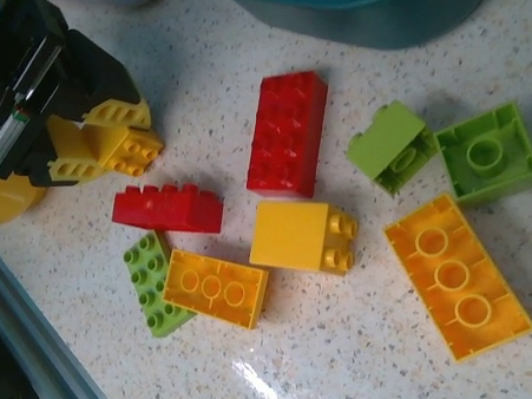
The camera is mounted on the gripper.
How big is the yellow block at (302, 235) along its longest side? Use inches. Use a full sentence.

The overall length of the yellow block at (302, 235) works out to 1.9 in.

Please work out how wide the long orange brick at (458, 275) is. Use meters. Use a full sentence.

The width of the long orange brick at (458, 275) is 0.031 m.

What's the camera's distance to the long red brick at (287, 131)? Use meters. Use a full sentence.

From the viewpoint of this photo, the long red brick at (287, 131) is 0.242 m away.

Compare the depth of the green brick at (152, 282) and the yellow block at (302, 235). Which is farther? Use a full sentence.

Of the green brick at (152, 282) and the yellow block at (302, 235), the one sitting further away is the green brick.

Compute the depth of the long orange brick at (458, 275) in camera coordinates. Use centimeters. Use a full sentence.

The long orange brick at (458, 275) lies at roughly 18.8 cm from the camera.

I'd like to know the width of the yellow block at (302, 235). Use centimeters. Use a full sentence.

Width-wise, the yellow block at (302, 235) comes in at 3.1 cm.

